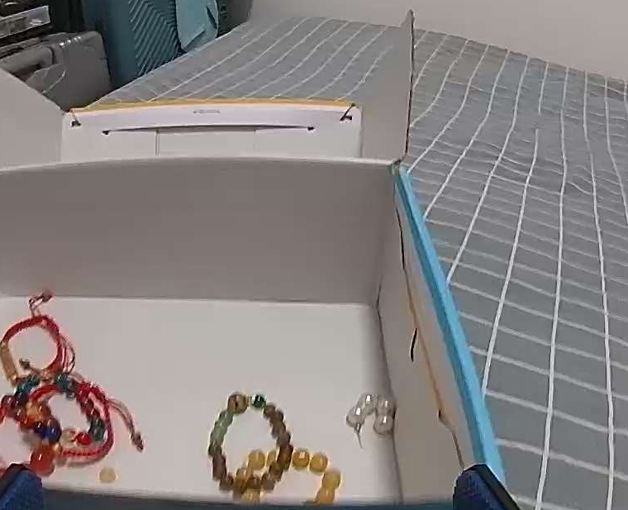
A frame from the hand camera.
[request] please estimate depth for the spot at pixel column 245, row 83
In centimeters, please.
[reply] 93.9
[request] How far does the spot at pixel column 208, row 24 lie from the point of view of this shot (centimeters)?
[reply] 120.5
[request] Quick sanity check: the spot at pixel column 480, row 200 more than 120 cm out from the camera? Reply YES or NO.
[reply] NO
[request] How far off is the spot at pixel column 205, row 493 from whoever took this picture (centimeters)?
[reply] 25.3
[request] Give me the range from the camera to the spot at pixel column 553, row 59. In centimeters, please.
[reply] 108.5
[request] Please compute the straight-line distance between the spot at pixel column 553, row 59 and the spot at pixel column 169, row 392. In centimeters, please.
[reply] 118.2
